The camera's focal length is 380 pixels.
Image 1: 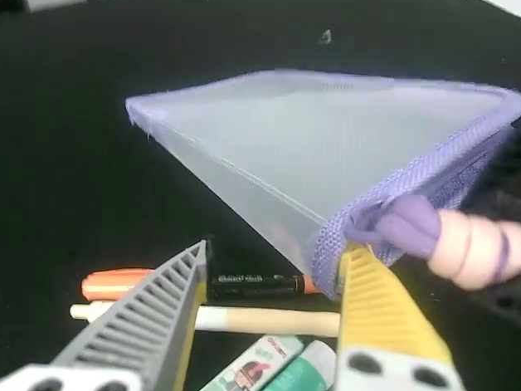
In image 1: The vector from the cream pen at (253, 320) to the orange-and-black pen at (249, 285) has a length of 0.9 inches.
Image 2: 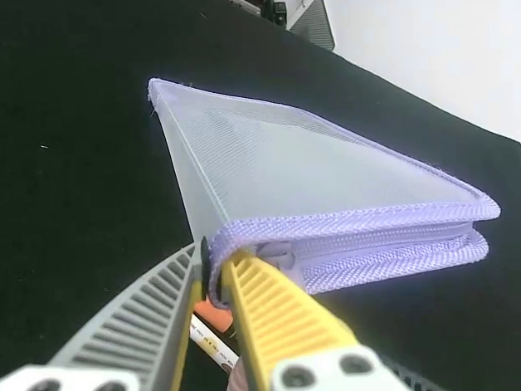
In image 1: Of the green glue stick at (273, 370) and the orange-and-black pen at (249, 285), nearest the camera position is the green glue stick.
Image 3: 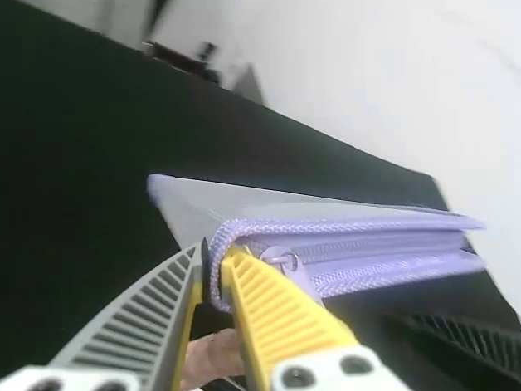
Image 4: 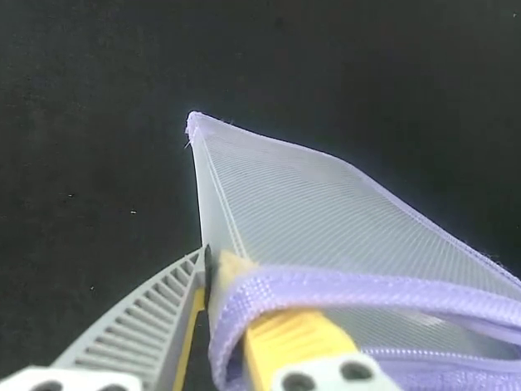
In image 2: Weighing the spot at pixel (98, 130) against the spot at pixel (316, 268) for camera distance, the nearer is the spot at pixel (316, 268).
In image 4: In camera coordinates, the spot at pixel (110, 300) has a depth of 10.7 inches.
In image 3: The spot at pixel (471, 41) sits 26.9 inches from the camera.
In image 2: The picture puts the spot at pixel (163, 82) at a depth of 11.5 inches.
